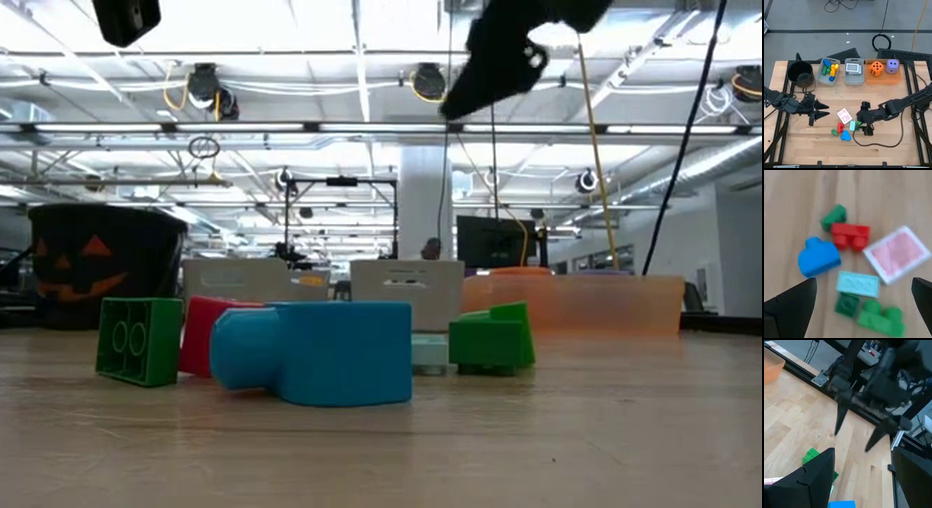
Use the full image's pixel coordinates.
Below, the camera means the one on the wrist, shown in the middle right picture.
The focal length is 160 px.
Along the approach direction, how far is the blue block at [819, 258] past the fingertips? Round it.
roughly 0.13 metres
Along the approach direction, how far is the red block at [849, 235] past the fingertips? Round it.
roughly 0.15 metres
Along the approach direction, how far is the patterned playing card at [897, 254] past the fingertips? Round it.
roughly 0.14 metres
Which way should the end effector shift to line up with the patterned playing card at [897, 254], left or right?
right
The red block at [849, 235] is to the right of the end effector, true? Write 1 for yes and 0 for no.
0
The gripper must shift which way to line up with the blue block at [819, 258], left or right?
left
